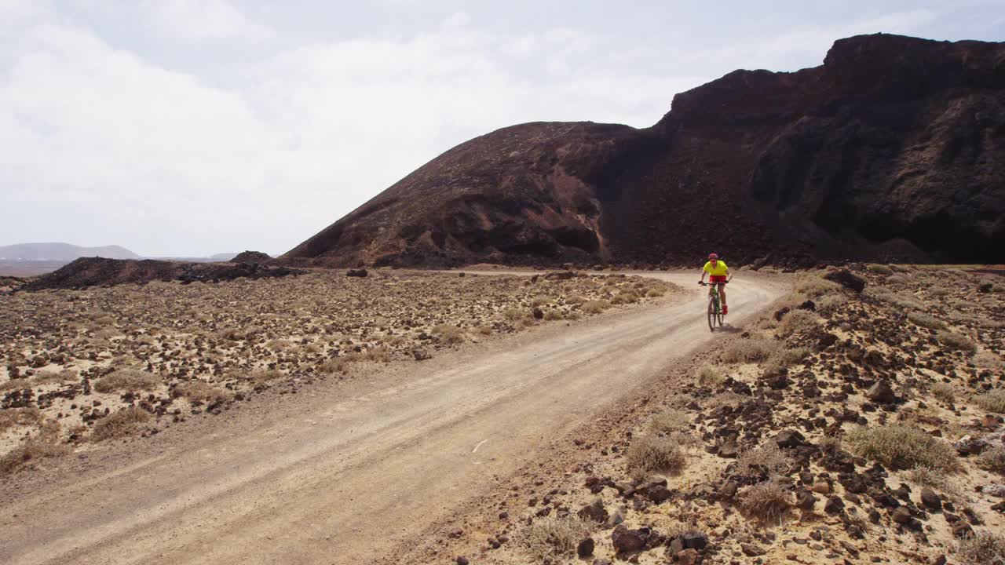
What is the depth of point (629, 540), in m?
4.844
